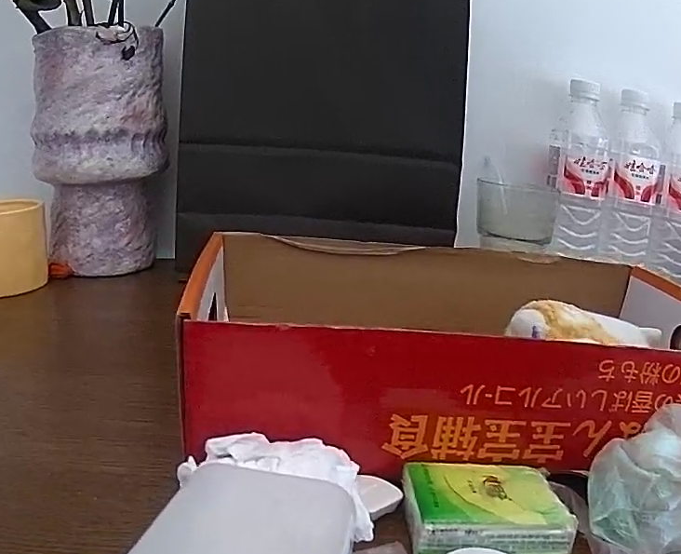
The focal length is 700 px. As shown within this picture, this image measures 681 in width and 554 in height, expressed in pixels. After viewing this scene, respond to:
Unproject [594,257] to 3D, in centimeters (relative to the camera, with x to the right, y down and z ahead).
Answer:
(27.5, -3.0, 72.3)

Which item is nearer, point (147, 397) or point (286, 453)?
point (286, 453)

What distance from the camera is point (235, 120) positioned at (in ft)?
2.012

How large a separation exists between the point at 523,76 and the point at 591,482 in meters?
0.546

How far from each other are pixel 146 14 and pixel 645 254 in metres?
0.591

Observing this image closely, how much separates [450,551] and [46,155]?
525mm

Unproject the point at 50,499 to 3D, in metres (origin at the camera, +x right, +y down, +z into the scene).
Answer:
(-0.127, 0.095, 0.275)

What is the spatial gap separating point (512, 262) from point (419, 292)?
0.249 ft

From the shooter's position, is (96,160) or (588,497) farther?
(96,160)

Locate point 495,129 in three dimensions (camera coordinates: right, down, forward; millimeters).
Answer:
(168, -163, 733)

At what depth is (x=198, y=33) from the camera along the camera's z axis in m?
0.595

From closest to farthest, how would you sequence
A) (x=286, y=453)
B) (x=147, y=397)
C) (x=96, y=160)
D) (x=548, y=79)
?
1. (x=286, y=453)
2. (x=147, y=397)
3. (x=96, y=160)
4. (x=548, y=79)

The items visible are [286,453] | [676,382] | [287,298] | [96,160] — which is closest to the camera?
[286,453]

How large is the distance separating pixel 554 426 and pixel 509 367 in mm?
39

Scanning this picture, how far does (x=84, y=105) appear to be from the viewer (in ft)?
1.931

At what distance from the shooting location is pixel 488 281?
20.50 inches

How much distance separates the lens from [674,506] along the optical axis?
250mm

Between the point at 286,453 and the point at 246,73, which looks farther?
the point at 246,73

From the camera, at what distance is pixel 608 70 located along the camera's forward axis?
72.0 cm

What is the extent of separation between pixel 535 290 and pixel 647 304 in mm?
90

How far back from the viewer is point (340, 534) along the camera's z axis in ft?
0.696

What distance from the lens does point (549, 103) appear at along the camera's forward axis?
2.388 ft

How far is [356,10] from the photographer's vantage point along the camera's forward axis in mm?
599
